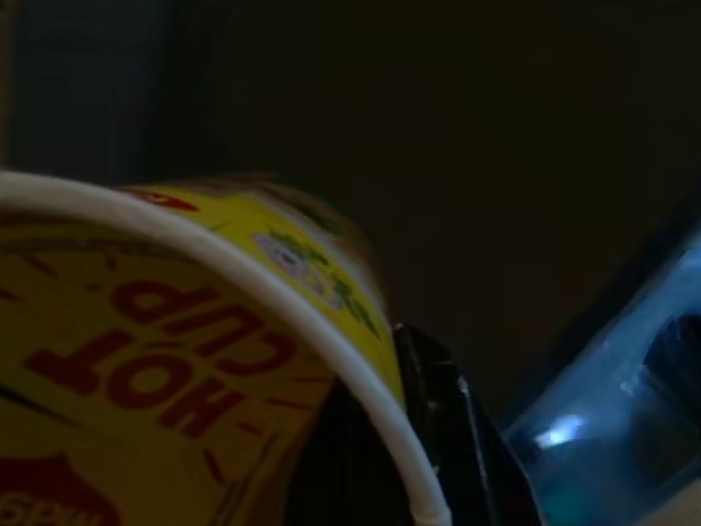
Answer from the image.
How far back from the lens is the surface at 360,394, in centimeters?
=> 6 cm
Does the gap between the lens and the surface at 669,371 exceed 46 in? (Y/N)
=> N
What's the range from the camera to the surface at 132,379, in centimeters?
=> 10 cm
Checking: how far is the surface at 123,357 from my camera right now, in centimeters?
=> 10 cm
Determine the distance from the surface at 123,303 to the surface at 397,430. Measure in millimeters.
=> 43 mm
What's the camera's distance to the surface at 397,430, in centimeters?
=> 6 cm
